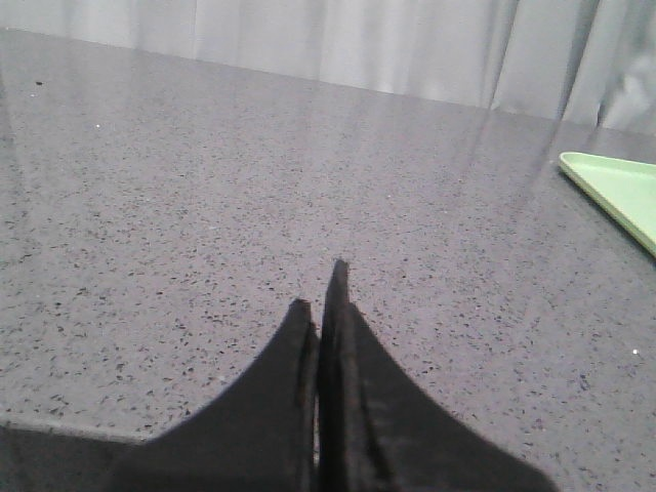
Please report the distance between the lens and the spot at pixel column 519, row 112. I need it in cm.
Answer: Approximately 75.8 cm
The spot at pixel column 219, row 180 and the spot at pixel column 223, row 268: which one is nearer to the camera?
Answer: The spot at pixel column 223, row 268
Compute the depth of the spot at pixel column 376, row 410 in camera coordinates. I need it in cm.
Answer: Approximately 7.3 cm
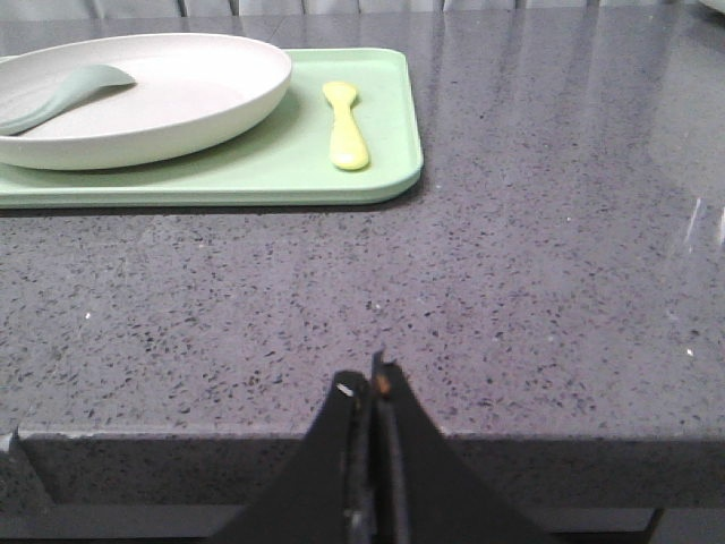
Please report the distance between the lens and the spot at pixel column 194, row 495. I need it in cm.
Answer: Approximately 18.4 cm
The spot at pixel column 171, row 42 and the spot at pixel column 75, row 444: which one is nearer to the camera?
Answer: The spot at pixel column 75, row 444
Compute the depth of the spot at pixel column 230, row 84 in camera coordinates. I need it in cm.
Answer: Approximately 44.5 cm
